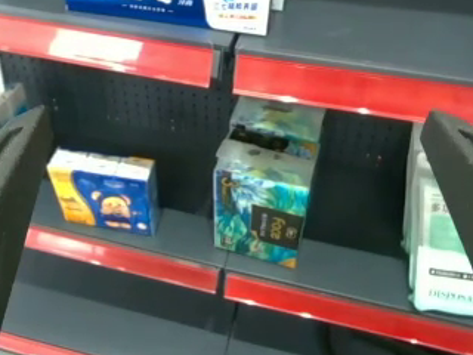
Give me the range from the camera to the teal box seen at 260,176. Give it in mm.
About 649 millimeters.
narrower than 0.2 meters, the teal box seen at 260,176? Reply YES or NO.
YES
